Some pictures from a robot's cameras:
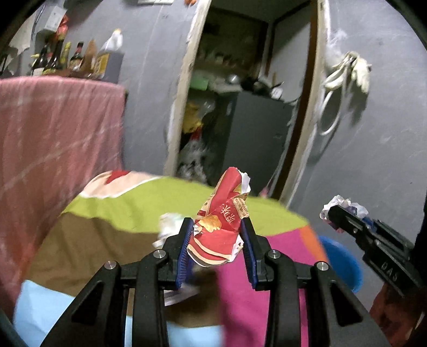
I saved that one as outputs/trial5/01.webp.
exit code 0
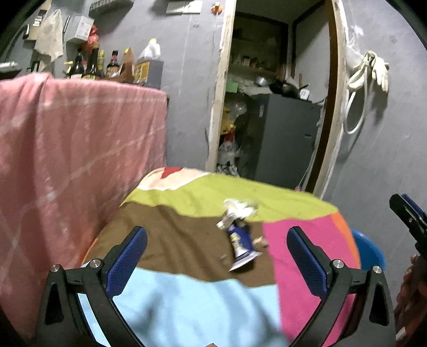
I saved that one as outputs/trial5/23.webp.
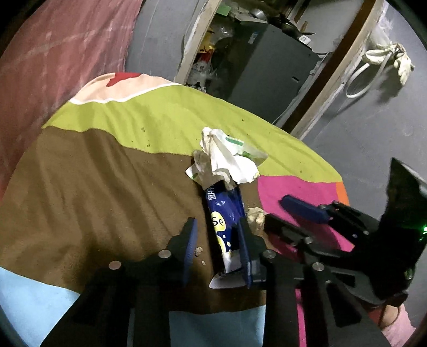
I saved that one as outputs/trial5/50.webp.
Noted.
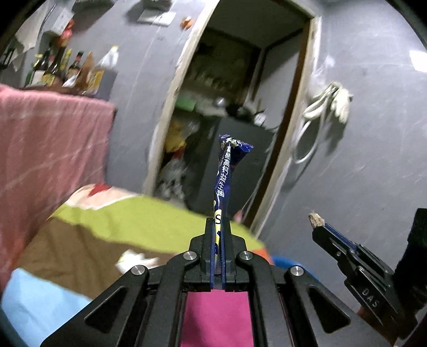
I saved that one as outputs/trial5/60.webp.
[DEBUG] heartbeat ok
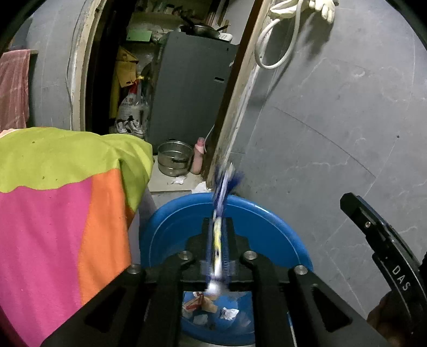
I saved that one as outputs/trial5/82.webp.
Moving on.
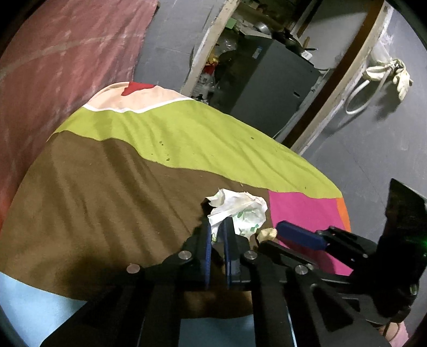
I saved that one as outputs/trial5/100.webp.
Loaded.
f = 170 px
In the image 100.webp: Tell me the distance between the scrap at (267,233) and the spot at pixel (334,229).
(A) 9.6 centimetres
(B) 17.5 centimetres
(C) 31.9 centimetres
(A)
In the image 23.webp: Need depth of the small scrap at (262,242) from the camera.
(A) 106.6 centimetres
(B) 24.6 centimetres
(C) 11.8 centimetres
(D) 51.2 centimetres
(B)
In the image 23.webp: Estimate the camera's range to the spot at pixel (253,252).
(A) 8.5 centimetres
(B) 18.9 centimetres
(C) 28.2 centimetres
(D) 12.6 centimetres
(B)
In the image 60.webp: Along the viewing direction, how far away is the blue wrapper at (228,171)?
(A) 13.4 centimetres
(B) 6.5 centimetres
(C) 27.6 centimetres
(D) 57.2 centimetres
(A)
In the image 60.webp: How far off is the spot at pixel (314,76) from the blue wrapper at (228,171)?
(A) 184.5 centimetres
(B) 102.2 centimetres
(B)
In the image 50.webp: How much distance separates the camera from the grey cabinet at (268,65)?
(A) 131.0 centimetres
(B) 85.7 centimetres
(B)
